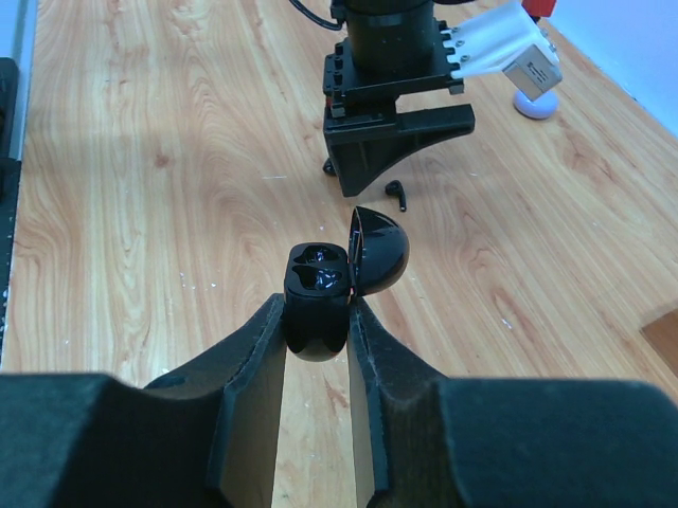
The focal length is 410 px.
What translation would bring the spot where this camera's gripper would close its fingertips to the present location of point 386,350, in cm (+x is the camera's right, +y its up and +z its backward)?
(1.8, -0.3, 5.5)

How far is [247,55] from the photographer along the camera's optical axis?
1.608 ft

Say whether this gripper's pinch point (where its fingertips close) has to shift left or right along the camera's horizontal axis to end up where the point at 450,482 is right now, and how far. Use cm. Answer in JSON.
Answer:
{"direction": "right", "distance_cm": 1.6}

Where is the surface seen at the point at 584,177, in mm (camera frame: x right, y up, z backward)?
(267, 79, -439)

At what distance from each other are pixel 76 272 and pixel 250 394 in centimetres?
28.8

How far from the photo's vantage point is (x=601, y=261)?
1.228 ft

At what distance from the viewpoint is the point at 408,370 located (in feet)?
0.27

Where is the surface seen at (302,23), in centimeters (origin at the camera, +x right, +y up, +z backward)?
(-4.5, 30.4, -54.6)

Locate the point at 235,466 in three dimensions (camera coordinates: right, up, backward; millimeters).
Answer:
(-17, -36, -69)

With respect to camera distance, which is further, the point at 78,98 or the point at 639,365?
the point at 78,98

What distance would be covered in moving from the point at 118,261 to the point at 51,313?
56mm

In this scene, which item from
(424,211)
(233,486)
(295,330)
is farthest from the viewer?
(424,211)

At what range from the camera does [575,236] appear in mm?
388

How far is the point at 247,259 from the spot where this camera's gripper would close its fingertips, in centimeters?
19.2

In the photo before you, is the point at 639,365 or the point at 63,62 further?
the point at 63,62

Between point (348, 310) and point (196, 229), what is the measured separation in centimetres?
25.2

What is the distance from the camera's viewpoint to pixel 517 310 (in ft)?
1.09

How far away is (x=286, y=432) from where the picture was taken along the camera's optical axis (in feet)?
0.86

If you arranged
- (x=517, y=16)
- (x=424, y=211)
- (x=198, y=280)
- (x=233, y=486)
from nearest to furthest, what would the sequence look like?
1. (x=233, y=486)
2. (x=517, y=16)
3. (x=198, y=280)
4. (x=424, y=211)

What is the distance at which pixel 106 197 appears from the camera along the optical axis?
13.68 inches

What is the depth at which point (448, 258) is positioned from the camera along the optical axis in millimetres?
355

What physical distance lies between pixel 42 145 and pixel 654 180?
2.049ft

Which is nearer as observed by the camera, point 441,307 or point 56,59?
point 441,307

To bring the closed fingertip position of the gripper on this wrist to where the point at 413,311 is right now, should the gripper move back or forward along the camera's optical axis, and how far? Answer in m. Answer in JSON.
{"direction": "forward", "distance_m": 0.173}

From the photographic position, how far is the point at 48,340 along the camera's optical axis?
27.5 cm

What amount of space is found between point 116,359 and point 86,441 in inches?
10.93

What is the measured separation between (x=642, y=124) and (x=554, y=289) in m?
0.32
